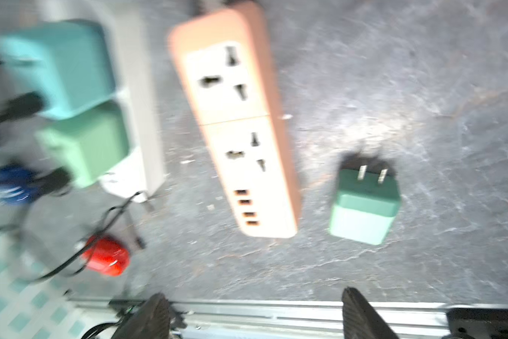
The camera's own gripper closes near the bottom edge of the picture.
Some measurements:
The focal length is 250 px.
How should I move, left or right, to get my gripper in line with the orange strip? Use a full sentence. To line up with the orange strip, the gripper must shift left.
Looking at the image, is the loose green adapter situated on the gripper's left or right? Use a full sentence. In the photo, the loose green adapter is found to the right of the gripper.
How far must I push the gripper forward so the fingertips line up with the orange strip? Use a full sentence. Along the gripper's pointing direction, the orange strip lies ahead of the fingertips by 10.3 cm.
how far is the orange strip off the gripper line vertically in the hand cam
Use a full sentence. In the end effector frame, the vertical misalignment between the approach axis and the orange strip is 4.0 cm up.
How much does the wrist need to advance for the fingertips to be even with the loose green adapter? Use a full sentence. Along the gripper's pointing direction, the loose green adapter lies ahead of the fingertips by 8.7 cm.
